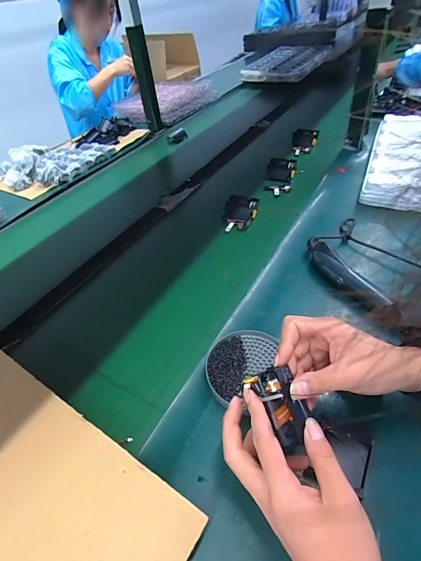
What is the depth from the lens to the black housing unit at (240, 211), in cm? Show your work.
Opposite edges: (240, 196), (240, 231)
True size across the line of sight ≈ 7.9 cm
Size in pixels = 231 - 196 = 35 px
Focal length ≈ 320 px
Distance from the camera = focal length × true size / size in pixels = 320 × 7.9 / 35 = 72.2 cm
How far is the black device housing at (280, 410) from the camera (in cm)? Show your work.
Opposite edges: (262, 371), (305, 455)
True size across the line of sight ≈ 8.9 cm
Size in pixels = √((305 - 262)² + (455 - 371)²) = 94 px
Distance from the camera = focal length × true size / size in pixels = 320 × 8.9 / 94 = 30.3 cm
